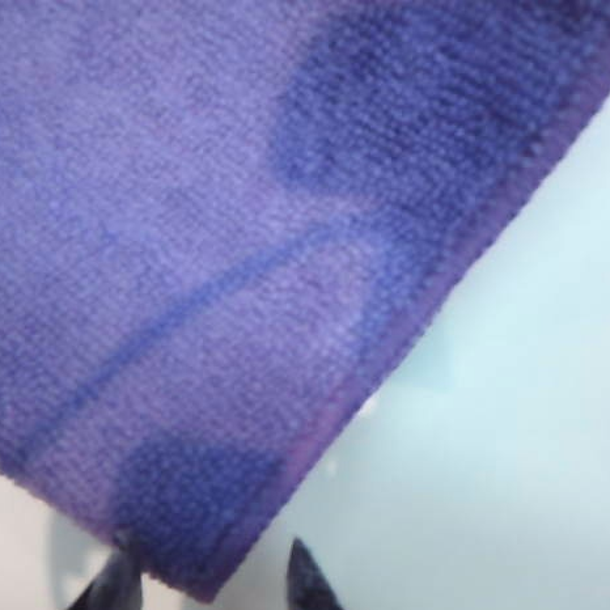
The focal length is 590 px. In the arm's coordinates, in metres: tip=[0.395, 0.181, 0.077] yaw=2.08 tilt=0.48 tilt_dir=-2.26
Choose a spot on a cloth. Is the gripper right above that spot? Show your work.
Cloth: at (156, 232)
Spot straight below the gripper: (243, 501)
Error right in the picture ~ -0.019 m
Error up in the picture ~ 0.050 m
Picture right, in the arm's axes = (cos(yaw), sin(yaw)) = (cos(2.08), sin(2.08)) = (-0.487, 0.873)
Picture up, in the arm's axes = (-sin(yaw), cos(yaw)) = (-0.873, -0.487)
Move = error right * picture right + error up * picture up = -0.019 * (-0.487, 0.873) + 0.050 * (-0.873, -0.487) = (-0.034, -0.041) m
Target = tip + move = (0.395, 0.181) + (-0.034, -0.041) = (0.361, 0.140) m
Distance to move = sqrt((-0.034)**2 + (-0.041)**2) = 0.053 m
Lined up (within 0.02 m)? 0.053 >= 0.02, so no
